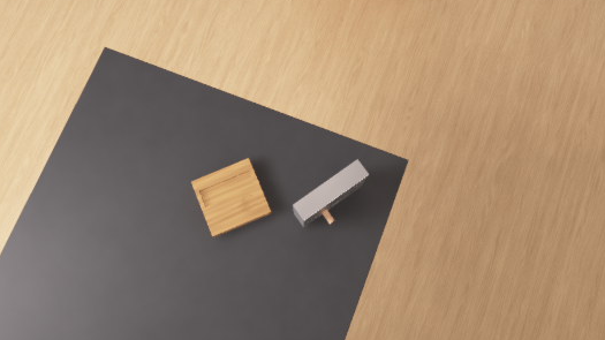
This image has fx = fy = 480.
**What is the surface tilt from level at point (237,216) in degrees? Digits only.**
0

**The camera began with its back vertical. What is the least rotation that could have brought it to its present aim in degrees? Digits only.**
78

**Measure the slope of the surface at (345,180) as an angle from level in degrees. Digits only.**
1

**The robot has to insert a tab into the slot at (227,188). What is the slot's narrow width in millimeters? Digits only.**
34

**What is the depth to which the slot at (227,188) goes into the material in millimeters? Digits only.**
5

